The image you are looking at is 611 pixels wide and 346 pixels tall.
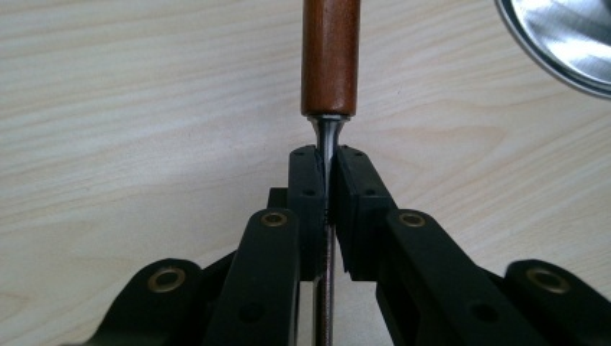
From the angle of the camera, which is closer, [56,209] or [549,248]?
[56,209]

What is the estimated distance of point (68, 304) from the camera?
0.419ft

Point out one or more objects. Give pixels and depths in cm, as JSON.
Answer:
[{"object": "wooden handle", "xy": [330, 58], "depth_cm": 9.3}]

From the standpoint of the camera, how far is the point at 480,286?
0.183 feet

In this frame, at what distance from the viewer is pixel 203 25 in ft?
0.536

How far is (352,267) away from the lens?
0.087 m

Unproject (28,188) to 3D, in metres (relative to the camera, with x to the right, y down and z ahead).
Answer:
(-0.121, 0.006, 0.135)

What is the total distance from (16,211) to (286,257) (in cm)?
13.8

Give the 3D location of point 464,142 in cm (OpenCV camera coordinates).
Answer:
(8.7, -1.7, 17.1)

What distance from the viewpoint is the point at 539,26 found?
189mm

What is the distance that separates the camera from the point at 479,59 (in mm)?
184

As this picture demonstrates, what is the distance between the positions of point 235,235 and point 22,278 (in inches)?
3.42

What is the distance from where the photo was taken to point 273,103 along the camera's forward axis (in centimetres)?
16.0

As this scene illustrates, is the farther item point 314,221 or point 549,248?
point 549,248

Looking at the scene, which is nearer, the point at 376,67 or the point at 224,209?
the point at 224,209

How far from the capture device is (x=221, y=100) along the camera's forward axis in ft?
0.511

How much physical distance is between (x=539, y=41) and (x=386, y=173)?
13.1 centimetres

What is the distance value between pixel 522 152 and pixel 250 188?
152 mm
